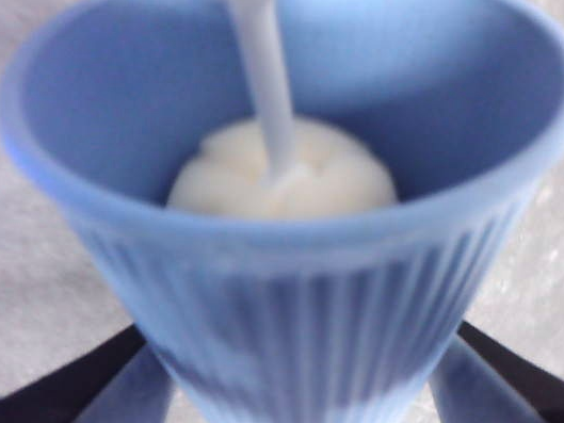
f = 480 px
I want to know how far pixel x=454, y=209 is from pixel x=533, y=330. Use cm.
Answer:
roughly 50.4 cm
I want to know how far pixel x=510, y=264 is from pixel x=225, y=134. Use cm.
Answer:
roughly 33.7 cm
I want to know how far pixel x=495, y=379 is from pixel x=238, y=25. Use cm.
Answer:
roughly 8.7 cm
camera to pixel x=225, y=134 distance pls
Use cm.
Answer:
roughly 11.8 cm
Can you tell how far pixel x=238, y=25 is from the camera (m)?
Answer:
roughly 0.106 m
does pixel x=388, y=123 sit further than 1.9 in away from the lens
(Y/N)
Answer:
Y
